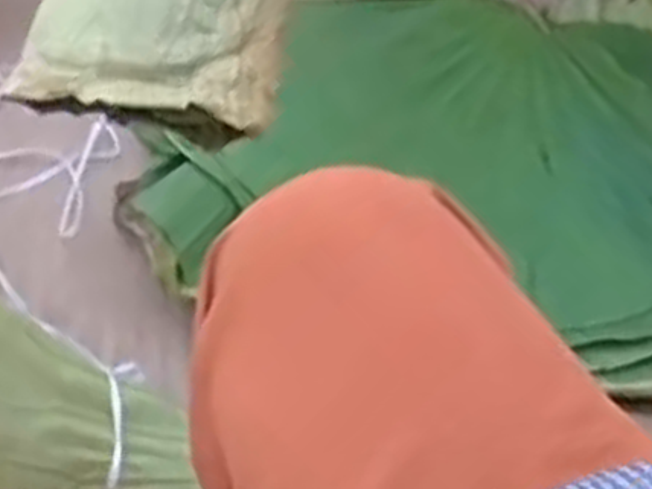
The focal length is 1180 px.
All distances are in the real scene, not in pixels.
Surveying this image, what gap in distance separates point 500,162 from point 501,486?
25.43 inches

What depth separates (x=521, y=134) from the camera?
1.165 metres

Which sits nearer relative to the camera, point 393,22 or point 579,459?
point 579,459

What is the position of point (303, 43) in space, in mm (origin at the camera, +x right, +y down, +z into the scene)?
(-24, -186, 1139)

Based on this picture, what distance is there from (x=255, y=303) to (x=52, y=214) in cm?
56.4

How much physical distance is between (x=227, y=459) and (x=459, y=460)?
0.115m

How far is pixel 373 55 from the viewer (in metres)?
1.169

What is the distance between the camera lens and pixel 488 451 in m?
0.529

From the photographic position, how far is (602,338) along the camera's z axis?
105.9 cm

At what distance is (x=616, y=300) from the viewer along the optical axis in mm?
1092

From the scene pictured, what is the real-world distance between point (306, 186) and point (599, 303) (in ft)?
1.855

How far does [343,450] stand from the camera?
54.7 cm

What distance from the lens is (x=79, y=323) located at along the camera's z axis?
1020 millimetres

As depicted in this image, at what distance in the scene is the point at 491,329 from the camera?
0.555 m

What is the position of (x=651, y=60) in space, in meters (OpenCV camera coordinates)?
(0.288, -0.166, 1.194)

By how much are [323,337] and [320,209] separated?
0.061 metres

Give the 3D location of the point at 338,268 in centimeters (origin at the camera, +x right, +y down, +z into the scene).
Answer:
(0.4, 1.2, 55.8)

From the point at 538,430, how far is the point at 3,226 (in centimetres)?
67.3

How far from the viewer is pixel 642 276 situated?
3.618 feet
